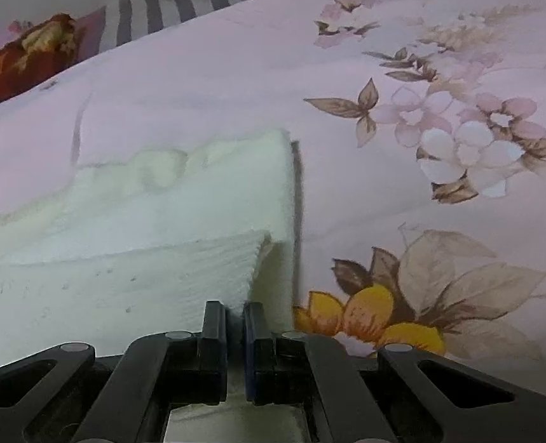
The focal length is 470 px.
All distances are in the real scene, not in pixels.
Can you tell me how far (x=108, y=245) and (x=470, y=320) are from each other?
184 millimetres

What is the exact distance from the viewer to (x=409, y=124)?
26.5 centimetres

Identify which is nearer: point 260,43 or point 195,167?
point 195,167

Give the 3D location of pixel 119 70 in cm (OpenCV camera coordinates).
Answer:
(-14.2, -14.0, 40.7)

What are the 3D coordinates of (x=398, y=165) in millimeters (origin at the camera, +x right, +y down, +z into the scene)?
(68, -29, 246)

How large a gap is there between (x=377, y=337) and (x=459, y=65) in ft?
0.677

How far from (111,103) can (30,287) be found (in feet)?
0.634

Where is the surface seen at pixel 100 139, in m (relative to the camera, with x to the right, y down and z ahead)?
(-0.126, -0.060, 0.327)

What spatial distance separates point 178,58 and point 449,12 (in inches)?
9.29

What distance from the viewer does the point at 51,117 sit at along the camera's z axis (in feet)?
1.241

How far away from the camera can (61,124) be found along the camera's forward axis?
0.363m

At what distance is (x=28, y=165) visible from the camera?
0.332 meters

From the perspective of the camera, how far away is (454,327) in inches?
6.96

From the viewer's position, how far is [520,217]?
0.658 ft

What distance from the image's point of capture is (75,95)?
1.293 feet

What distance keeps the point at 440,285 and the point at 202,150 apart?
16.5 centimetres

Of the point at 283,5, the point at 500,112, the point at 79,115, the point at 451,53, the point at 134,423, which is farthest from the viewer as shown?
the point at 283,5

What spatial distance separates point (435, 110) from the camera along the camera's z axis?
0.269 metres

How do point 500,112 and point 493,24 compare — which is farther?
point 493,24

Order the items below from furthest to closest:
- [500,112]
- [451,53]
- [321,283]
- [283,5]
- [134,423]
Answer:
1. [283,5]
2. [451,53]
3. [500,112]
4. [321,283]
5. [134,423]

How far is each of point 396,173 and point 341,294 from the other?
0.078m

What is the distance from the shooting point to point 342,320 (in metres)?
0.192

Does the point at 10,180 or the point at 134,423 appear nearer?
the point at 134,423
